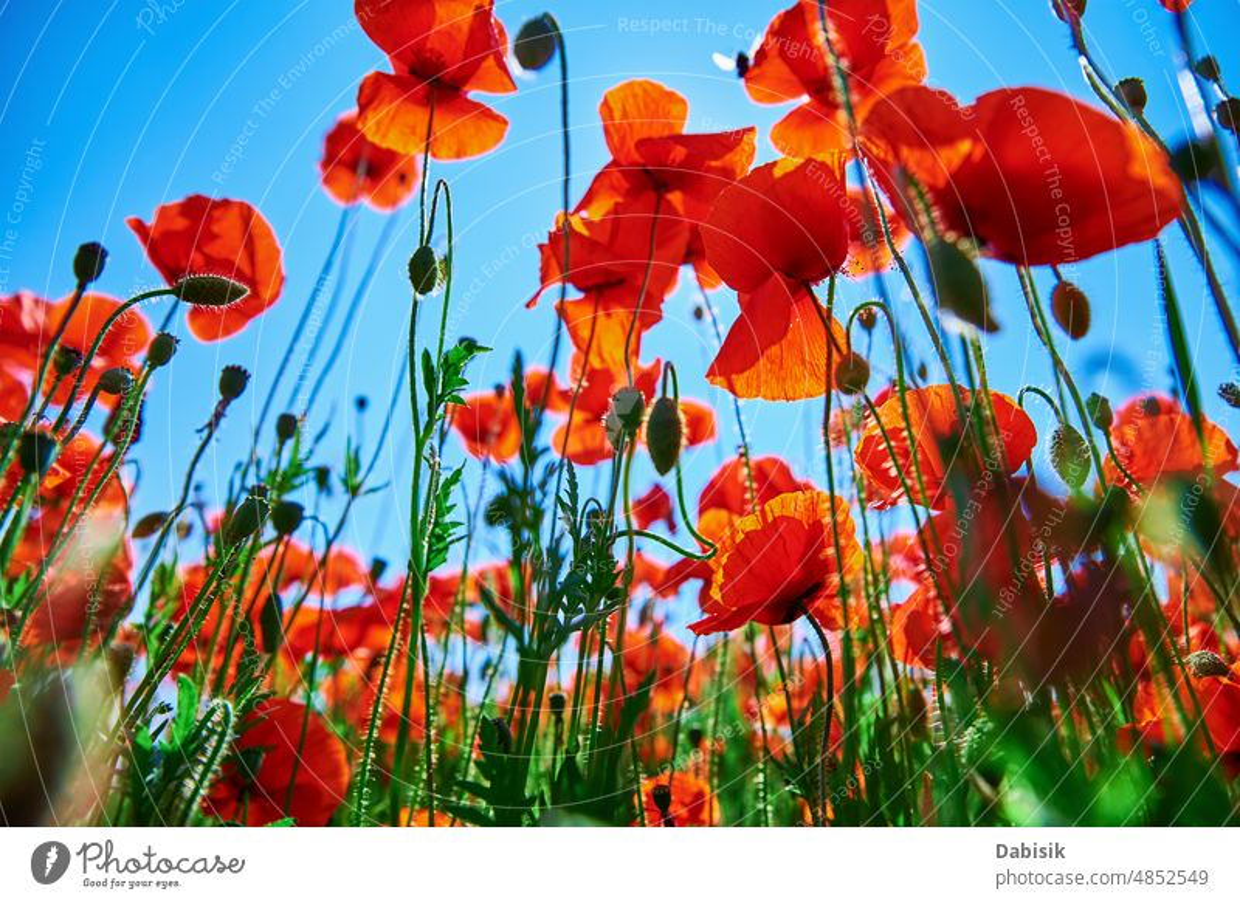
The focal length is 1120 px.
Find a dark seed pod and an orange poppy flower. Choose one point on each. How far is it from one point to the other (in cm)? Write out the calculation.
Dark seed pod: pixel (960, 285), depth: about 22.4 cm
Orange poppy flower: pixel (1026, 171), depth: about 23.2 cm
Difference across the image: about 3.0 cm
Depth difference = 23.2 - 22.4 = 0.8 cm
Distance = sqrt(difference across the image^2 + depth difference^2) = sqrt(3.0^2 + 0.8^2) = 3.1 cm
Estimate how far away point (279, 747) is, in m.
0.310
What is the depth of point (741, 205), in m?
0.278
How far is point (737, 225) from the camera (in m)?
0.278
